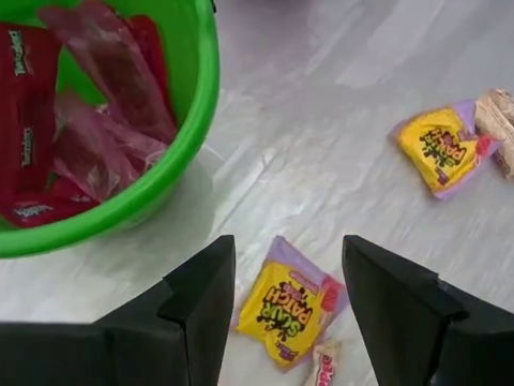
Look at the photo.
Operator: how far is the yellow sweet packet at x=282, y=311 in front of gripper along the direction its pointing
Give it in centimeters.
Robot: approx. 10.1 centimeters
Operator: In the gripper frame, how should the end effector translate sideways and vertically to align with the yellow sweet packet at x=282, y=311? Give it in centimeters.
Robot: 0.6 centimeters to the right; 10.0 centimeters down
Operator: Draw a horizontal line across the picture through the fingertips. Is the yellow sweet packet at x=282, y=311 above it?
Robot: no
